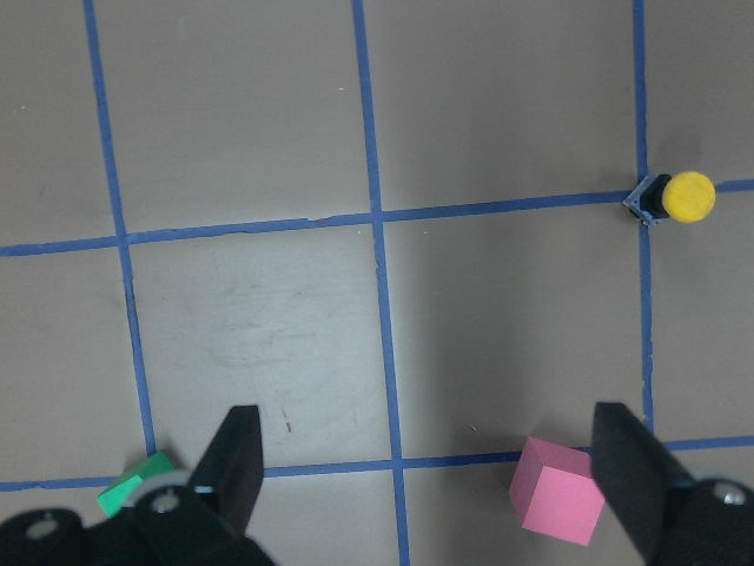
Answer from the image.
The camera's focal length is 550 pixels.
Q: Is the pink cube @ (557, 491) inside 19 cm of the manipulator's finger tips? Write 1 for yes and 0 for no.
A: 0
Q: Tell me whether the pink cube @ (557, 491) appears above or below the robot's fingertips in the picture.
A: below
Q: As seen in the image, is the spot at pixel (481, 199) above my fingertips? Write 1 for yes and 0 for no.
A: 1
